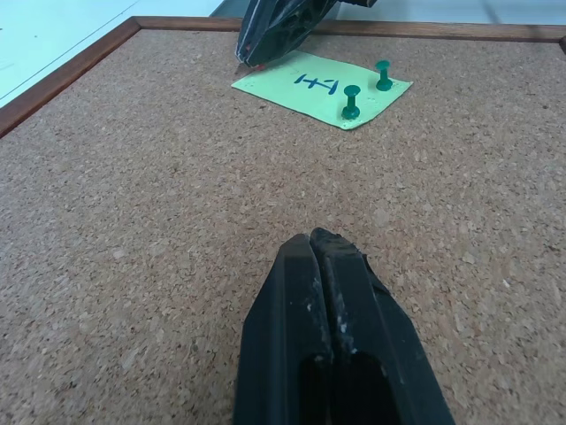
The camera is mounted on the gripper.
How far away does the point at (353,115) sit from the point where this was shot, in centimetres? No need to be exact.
15 centimetres

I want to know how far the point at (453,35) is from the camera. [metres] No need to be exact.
0.19 metres

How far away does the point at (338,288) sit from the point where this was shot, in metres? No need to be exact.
0.07 metres

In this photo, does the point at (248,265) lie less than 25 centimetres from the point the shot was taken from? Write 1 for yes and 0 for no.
1

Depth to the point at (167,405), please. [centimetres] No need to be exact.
8 centimetres

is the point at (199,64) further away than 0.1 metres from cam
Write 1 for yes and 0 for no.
1

